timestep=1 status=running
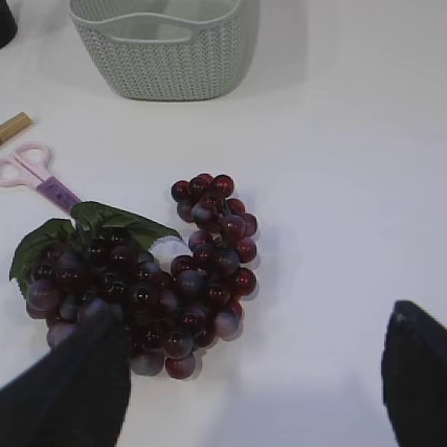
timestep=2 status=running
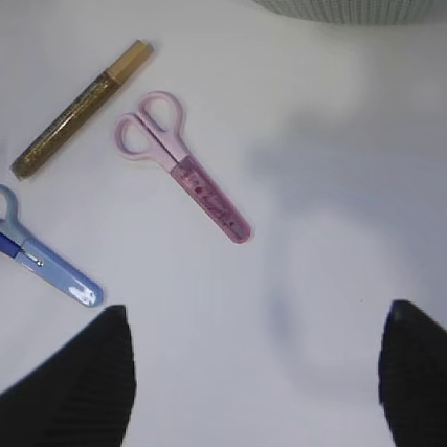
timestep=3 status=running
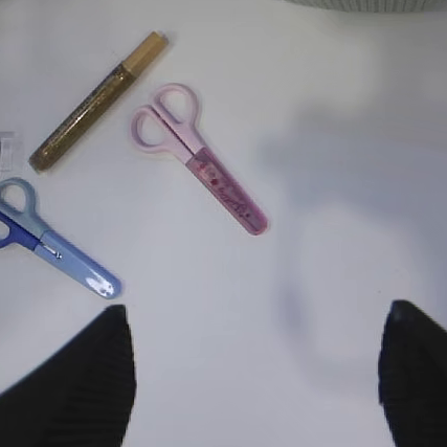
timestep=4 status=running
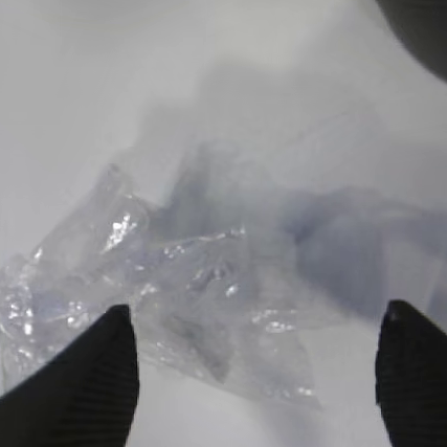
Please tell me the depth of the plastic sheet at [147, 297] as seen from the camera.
Approximately 160 millimetres.
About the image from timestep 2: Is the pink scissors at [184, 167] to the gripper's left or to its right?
Left, judging by the image.
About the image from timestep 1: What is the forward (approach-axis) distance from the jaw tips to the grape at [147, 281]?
Looks like 167 millimetres.
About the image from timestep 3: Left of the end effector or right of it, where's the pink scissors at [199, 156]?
The pink scissors at [199, 156]? left.
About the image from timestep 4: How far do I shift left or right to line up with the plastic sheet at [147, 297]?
Around 32 millimetres left.
